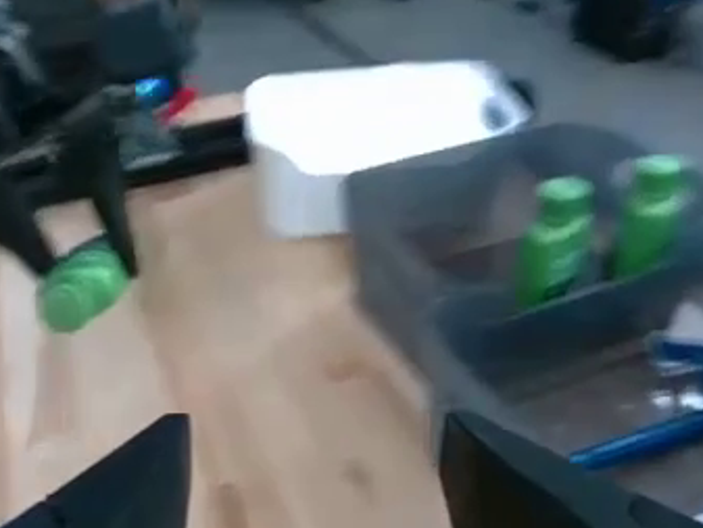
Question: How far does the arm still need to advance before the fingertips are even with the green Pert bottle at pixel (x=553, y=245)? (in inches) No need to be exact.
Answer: Looks like 10in.

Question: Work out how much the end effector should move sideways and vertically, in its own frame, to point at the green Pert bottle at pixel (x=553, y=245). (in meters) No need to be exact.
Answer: To line the gripper up with the green Pert bottle at pixel (x=553, y=245) in its own frame, it should move 0.14m right and 0.03m down.

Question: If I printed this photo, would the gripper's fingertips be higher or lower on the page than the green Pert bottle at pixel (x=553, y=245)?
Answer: The gripper's fingertips are lower in the photo.

